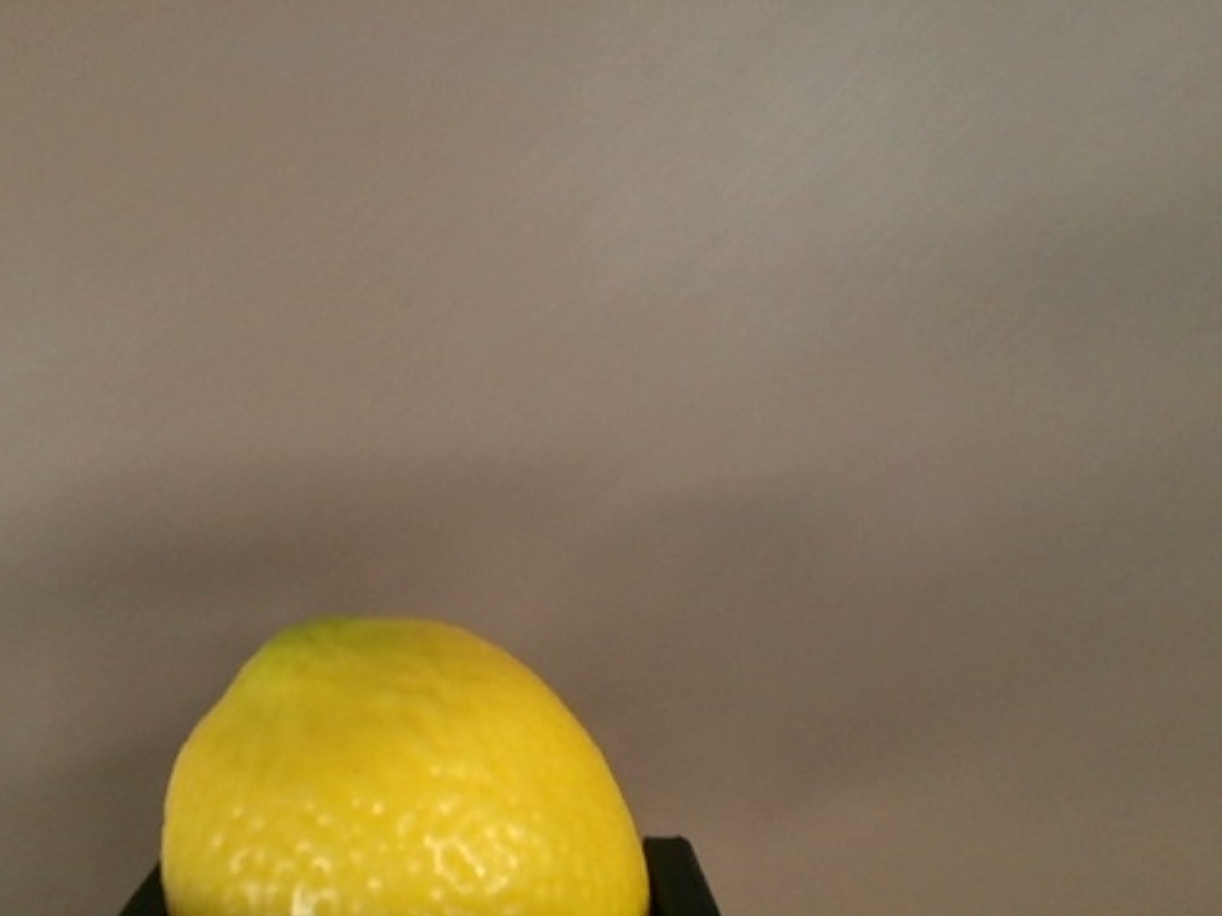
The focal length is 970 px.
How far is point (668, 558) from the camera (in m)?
0.221
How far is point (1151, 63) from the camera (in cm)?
20.5
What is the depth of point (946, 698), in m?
0.227
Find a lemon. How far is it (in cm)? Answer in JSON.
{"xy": [404, 864], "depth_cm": 11.2}
